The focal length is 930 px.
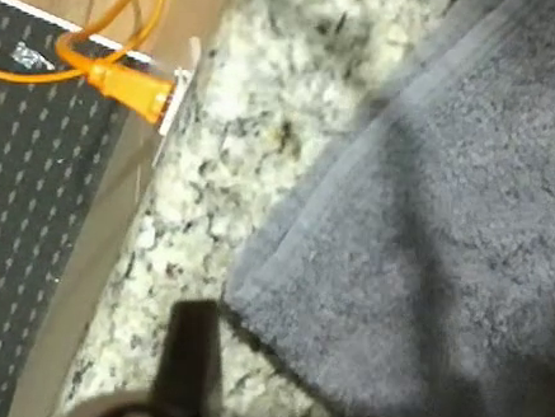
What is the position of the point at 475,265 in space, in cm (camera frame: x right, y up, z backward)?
(6.3, -1.8, -29.3)

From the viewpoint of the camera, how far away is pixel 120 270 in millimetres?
301

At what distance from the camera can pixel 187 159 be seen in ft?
0.937

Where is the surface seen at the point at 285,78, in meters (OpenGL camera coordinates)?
(0.002, 0.039, -0.279)

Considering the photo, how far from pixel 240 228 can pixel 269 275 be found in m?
0.028

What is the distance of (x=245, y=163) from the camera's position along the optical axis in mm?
286

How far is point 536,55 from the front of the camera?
27.1 centimetres

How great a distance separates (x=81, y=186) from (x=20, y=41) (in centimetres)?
18.4

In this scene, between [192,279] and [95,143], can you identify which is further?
[95,143]

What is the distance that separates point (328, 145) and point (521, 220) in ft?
0.213

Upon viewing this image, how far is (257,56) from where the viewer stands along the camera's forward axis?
276 millimetres

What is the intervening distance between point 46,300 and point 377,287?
3.189 ft

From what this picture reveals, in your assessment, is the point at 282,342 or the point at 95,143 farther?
the point at 95,143

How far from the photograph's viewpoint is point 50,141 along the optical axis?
3.689 feet

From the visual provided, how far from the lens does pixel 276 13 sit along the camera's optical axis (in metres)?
0.273

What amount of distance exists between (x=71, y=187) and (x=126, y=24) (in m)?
0.209

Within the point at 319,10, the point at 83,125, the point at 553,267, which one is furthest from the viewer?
the point at 83,125

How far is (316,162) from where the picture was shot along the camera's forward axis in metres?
0.286

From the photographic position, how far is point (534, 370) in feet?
0.983

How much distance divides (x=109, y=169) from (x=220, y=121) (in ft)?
2.887

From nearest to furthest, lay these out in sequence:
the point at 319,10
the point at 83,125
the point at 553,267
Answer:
1. the point at 319,10
2. the point at 553,267
3. the point at 83,125

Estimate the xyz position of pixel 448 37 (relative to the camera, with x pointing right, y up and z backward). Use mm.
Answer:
(50, 50, -274)

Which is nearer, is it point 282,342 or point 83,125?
point 282,342
